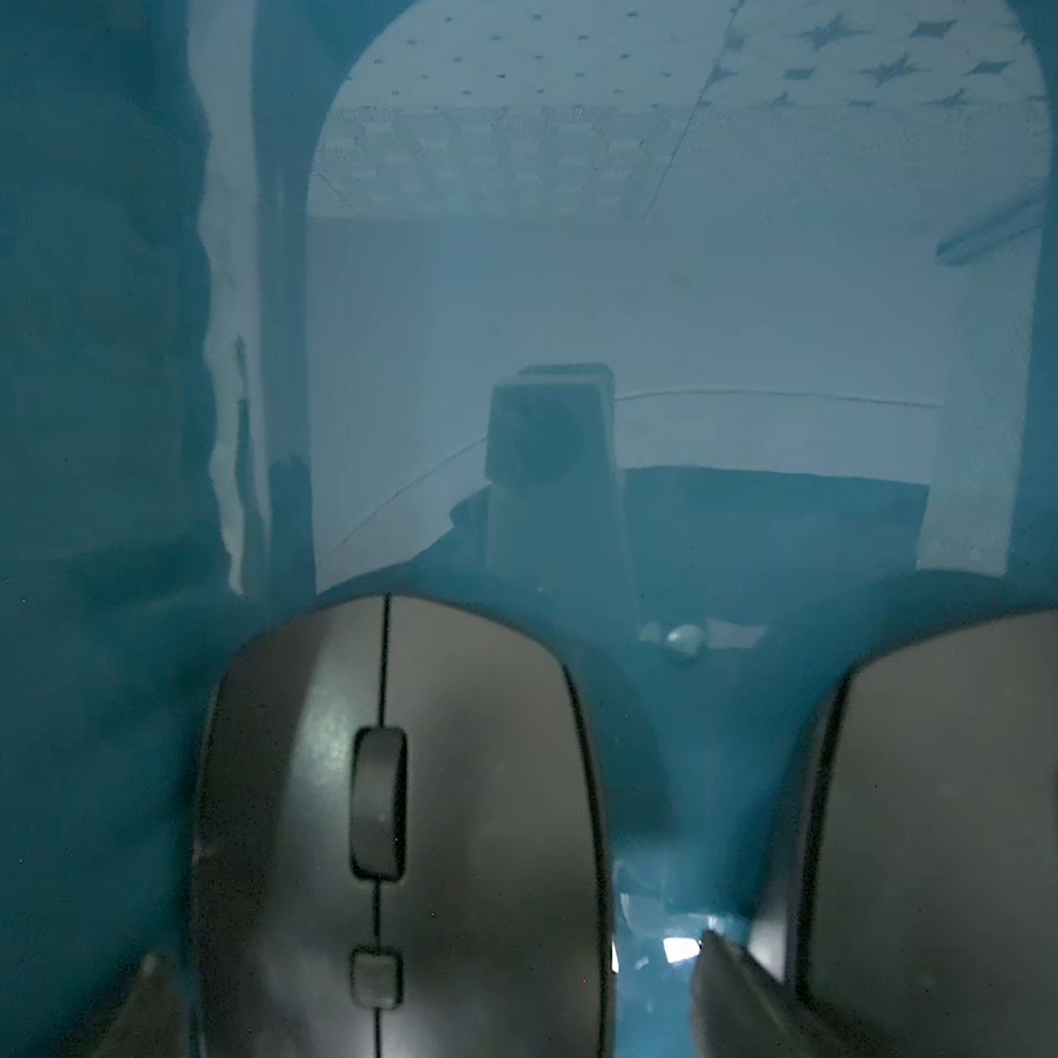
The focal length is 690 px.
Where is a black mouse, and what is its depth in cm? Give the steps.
Position in the image: (399, 842)
Endpoints: (192, 910), (610, 910)
Size in pixels = 610 − 192 = 418 px
True size ≈ 5.3 cm
Distance = focal length × true size / size in pixels = 690 × 5.3 / 418 = 8.7 cm
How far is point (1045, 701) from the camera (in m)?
0.075
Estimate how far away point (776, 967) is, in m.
0.083
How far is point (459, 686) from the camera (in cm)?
8.5
